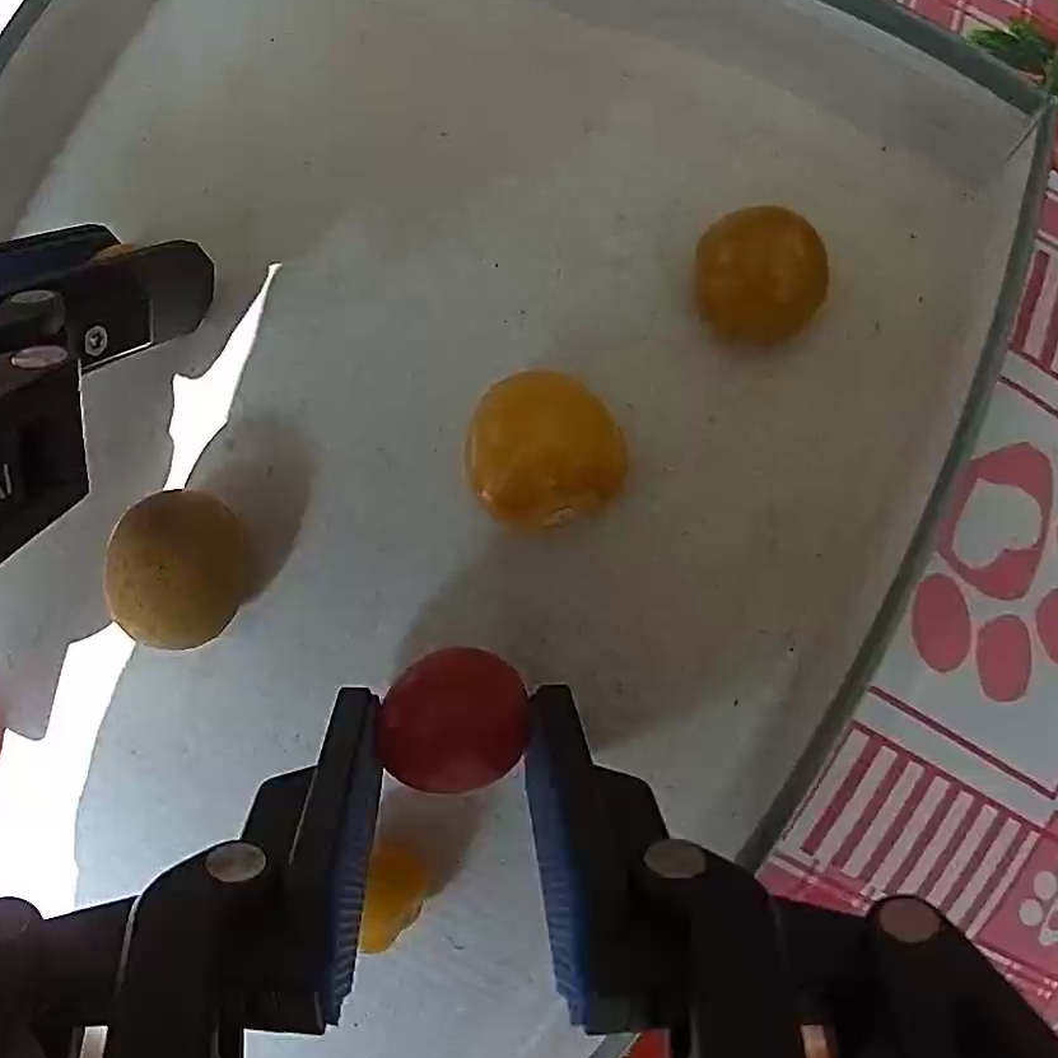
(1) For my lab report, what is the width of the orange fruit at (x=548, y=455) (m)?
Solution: Roughly 0.023 metres
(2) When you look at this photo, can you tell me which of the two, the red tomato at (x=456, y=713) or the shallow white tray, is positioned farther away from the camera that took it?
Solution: The shallow white tray
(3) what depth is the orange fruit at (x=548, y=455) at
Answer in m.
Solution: Roughly 0.111 metres
